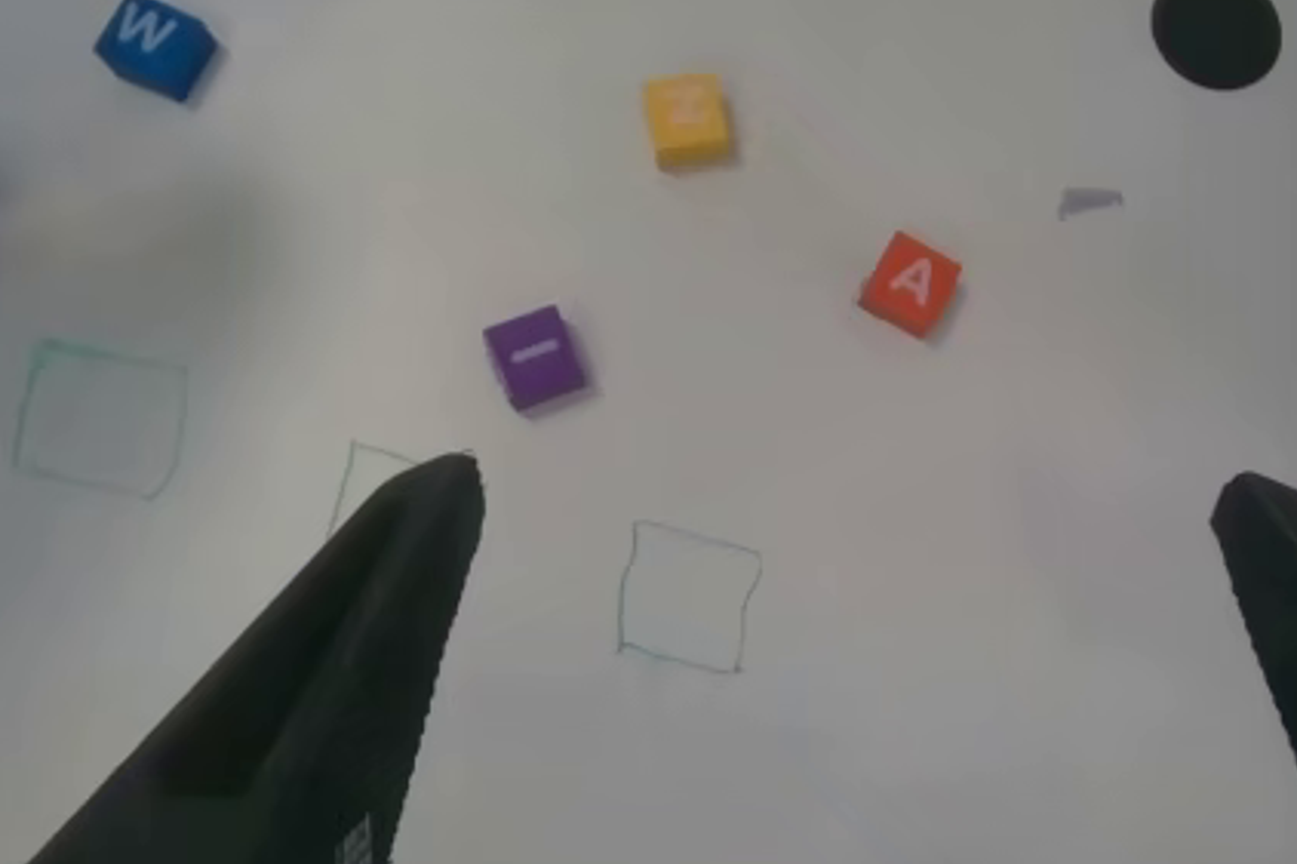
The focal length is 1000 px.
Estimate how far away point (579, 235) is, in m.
0.395
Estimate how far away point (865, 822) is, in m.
0.372
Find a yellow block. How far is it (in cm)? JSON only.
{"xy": [686, 96], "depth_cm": 38.9}
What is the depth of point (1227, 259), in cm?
41.7
